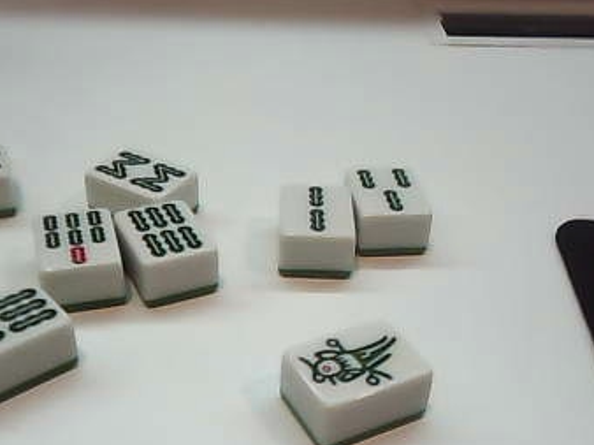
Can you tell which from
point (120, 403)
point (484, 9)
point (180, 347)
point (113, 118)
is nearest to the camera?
point (120, 403)

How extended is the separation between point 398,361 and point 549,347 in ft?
0.255

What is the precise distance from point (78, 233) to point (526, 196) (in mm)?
226

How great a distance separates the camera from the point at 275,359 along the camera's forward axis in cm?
30.2

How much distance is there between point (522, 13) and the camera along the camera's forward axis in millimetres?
667

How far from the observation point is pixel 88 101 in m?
0.498

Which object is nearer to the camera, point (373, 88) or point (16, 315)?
point (16, 315)

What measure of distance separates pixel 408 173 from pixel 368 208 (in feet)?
0.130

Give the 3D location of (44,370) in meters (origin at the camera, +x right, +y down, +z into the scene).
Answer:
(-0.092, 0.054, 0.284)

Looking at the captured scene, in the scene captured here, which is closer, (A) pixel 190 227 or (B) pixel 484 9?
(A) pixel 190 227

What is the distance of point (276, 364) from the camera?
29.9cm

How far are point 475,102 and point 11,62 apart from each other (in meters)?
0.306

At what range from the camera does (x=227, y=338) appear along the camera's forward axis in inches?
12.26

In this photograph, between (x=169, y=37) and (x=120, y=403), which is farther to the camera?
(x=169, y=37)

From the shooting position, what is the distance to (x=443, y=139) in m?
0.468

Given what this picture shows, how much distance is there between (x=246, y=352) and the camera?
0.305m

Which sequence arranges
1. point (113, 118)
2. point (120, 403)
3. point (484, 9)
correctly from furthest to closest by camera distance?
1. point (484, 9)
2. point (113, 118)
3. point (120, 403)

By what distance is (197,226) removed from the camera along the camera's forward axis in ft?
1.115

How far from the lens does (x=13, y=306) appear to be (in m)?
0.289

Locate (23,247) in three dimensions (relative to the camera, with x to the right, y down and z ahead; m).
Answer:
(-0.125, 0.011, 0.362)

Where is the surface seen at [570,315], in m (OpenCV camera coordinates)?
(0.113, 0.039, 0.333)

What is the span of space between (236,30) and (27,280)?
1.063 feet

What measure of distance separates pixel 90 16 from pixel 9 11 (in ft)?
0.209
